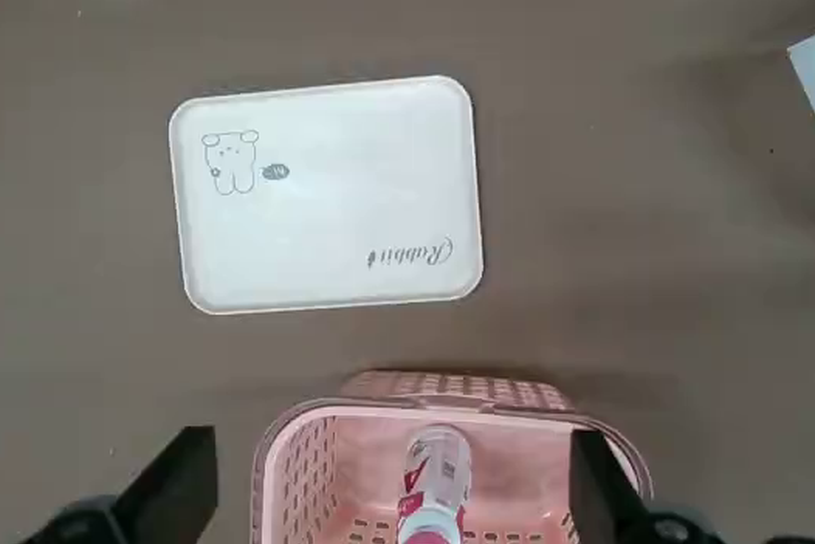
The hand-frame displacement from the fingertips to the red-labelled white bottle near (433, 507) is 0.7 cm to the right, 18.7 cm down and 27.7 cm forward.
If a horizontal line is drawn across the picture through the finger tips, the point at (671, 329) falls above it.
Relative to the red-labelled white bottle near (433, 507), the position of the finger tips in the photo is higher.
